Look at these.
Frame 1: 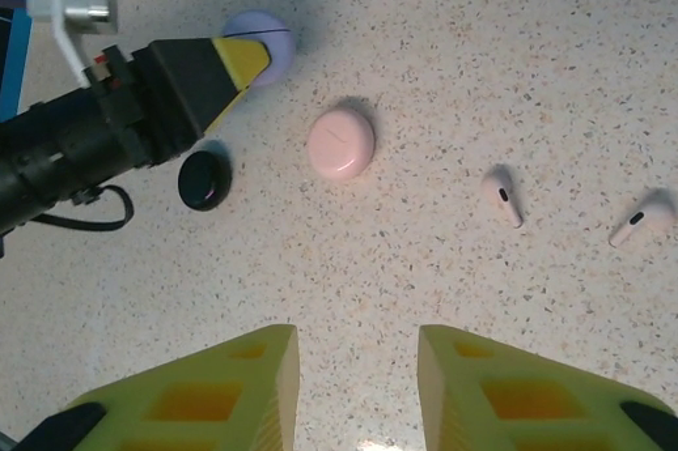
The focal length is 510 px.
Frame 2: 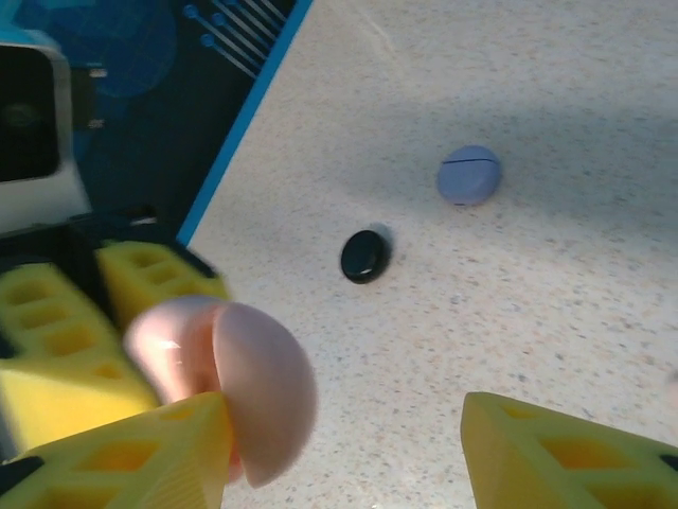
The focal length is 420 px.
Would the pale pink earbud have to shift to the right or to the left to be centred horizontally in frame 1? left
